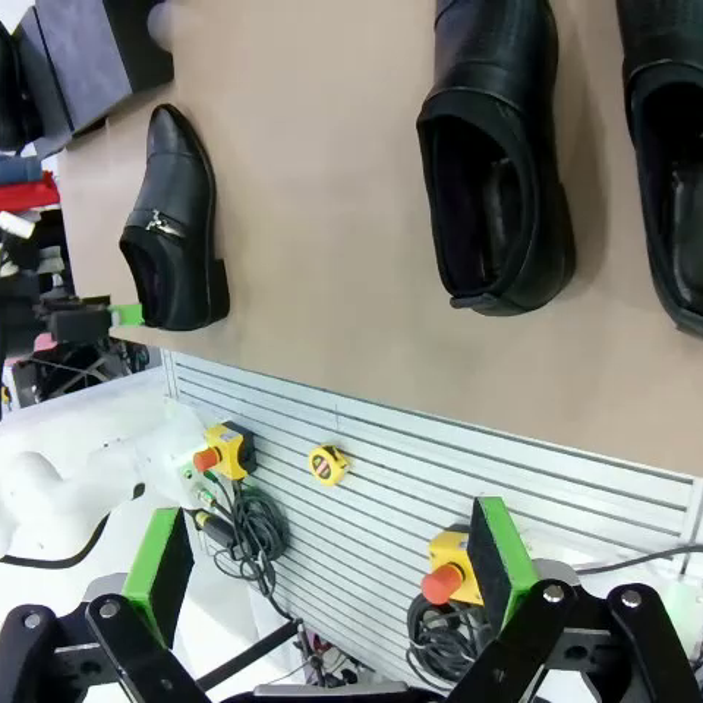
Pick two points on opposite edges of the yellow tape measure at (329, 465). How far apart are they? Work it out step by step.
True size ≈ 6.1 cm
Endpoints: (313, 449), (342, 478)
Size in pixels = √((342 - 313)² + (478 - 449)²) = 41 px
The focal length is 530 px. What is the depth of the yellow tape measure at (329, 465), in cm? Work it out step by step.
Depth = focal length · true size / size in pixels = 530 · 6.1 / 41 = 78.9 cm
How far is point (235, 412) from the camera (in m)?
0.950
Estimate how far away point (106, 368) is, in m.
3.544
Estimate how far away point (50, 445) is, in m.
1.867
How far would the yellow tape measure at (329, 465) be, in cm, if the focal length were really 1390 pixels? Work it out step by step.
Depth = focal length · true size / size in pixels = 1390 · 6.1 / 41 = 206.8 cm
